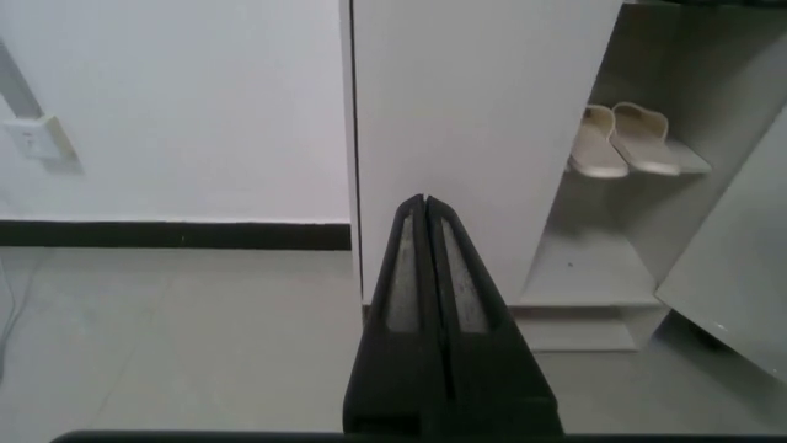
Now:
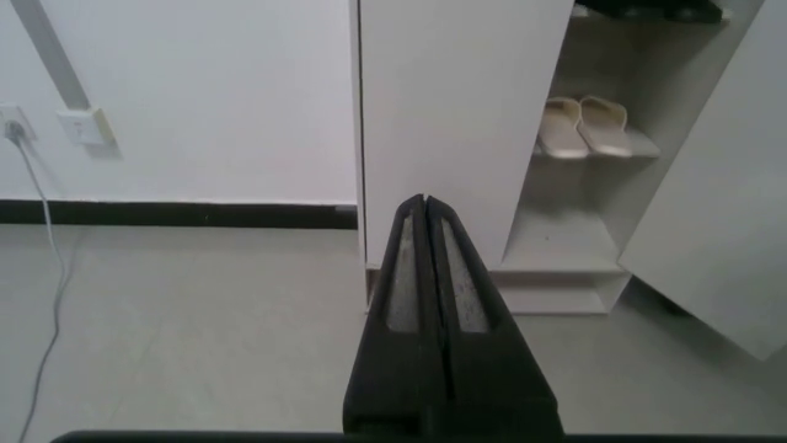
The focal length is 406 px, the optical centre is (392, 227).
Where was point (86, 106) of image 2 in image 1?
[38, 114]
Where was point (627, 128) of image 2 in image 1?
[668, 140]
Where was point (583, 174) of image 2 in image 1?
[605, 191]
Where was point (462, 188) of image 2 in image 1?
[478, 214]
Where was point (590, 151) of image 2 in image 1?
[630, 169]
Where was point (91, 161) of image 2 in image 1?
[48, 177]
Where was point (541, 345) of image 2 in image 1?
[565, 389]
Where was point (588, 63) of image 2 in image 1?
[617, 64]
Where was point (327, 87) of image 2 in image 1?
[317, 93]
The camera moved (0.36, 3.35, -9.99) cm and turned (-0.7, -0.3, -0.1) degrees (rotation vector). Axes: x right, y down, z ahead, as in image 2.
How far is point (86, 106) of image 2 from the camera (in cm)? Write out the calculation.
Match in image 1: (38, 114)
Lens distortion: small
Without the rotation = (38, 114) rotated by (0.7, 0.3, 0.1) degrees = (41, 109)
Shift in x = 41 - 86 = -45 px
Pixels from centre = 41 - 392 = -351 px
Depth = (focal length * move right - pixels from centre * move ahead) / shift = (406 * 0.36 - (-351) * (-9.99)) / (-45) = (146.16 - 3506.49) / (-45) = -3360.33 / (-45) = 74.7 cm
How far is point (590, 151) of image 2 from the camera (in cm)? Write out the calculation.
Match in image 1: (630, 169)
Lens distortion: small
Without the rotation = (630, 169) rotated by (0.7, 0.3, 0.1) degrees = (633, 164)
Shift in x = 633 - 590 = 43 px
Pixels from centre = 633 - 392 = 241 px
Depth = (focal length * move right - pixels from centre * move ahead) / shift = (406 * 0.36 - 241 * (-9.99)) / 43 = (146.16 - (-2407.59)) / 43 = 2553.75 / 43 = 59.4 cm
